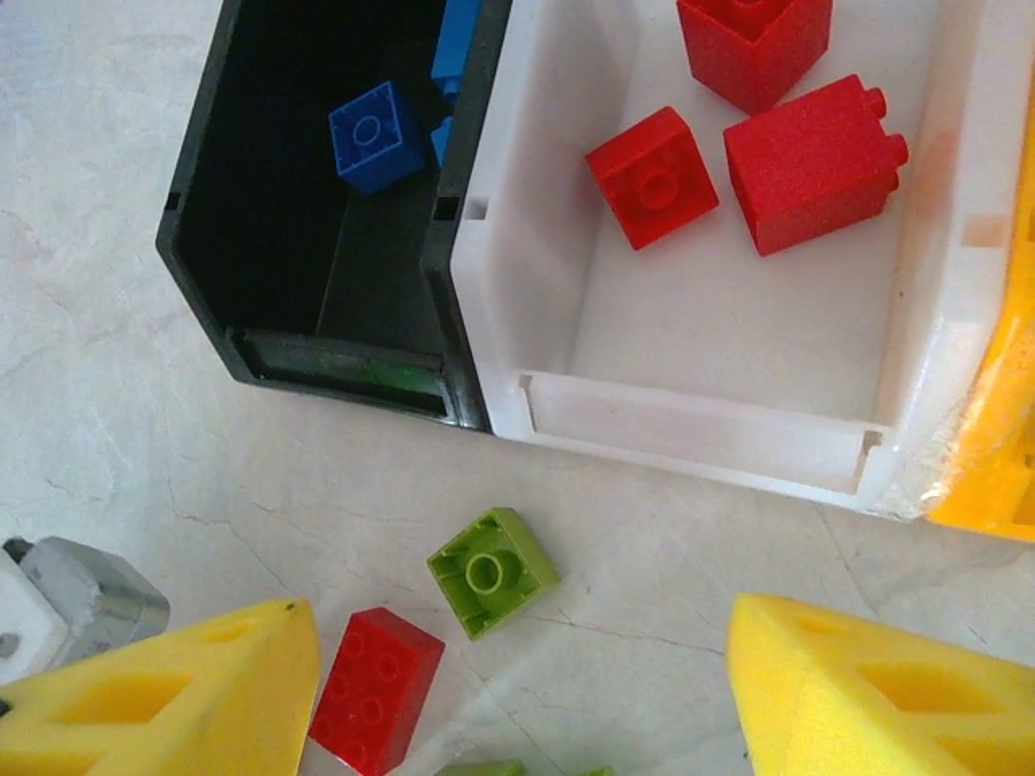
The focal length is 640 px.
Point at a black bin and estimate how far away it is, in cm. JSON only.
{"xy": [324, 243], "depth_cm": 27.8}
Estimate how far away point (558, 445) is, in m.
0.196
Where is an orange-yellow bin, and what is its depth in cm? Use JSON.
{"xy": [995, 437], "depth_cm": 13.2}
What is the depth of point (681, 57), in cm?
23.5
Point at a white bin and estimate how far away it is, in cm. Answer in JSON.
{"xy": [696, 429], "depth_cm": 17.2}
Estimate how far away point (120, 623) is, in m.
0.167
